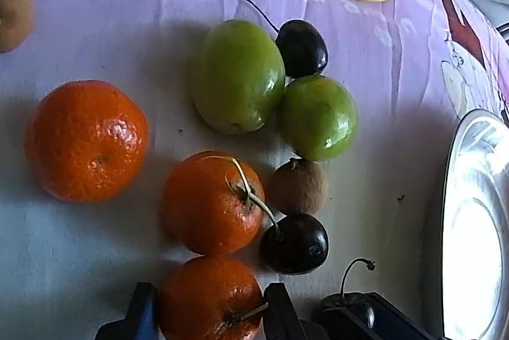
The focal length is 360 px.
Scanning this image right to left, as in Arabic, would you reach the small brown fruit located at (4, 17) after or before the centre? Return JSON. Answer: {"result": "after"}
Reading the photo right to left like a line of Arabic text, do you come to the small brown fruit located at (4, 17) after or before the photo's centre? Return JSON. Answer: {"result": "after"}
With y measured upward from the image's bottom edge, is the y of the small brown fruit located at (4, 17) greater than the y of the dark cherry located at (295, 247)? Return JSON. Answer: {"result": "yes"}
